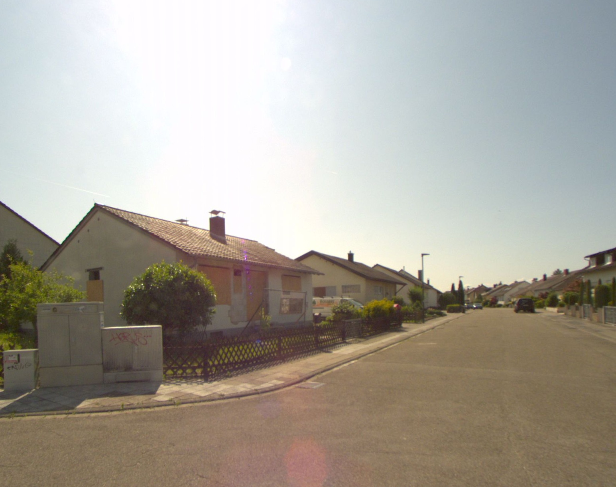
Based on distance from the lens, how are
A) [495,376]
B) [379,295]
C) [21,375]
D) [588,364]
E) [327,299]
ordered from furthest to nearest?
[379,295]
[327,299]
[588,364]
[495,376]
[21,375]

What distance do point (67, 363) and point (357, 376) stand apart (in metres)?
6.17

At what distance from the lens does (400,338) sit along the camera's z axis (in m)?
17.1

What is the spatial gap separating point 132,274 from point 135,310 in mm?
5110

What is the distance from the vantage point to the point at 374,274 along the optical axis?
122ft

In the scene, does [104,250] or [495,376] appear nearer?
[495,376]

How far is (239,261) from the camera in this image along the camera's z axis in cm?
1704

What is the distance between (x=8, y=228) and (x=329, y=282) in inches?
1080

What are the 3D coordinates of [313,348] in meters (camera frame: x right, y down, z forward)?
(0.15, 3.43, 11.71)

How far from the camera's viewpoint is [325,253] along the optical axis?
123 feet

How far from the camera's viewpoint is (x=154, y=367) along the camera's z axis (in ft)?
21.0

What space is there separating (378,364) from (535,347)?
6852 millimetres

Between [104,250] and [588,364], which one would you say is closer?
[588,364]

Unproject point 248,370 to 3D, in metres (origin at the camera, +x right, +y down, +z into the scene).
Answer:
(-1.44, 3.04, 8.34)

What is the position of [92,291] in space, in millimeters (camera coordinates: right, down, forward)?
(-9709, 2041, 14992)

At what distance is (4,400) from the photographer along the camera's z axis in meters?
5.38

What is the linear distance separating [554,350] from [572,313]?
27.0 metres

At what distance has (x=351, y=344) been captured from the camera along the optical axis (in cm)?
1445

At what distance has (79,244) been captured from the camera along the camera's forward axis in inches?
621

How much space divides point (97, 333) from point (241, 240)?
18461mm

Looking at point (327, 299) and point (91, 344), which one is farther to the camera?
point (327, 299)

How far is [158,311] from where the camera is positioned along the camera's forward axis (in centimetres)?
941

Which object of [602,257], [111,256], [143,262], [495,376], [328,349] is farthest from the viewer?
[602,257]
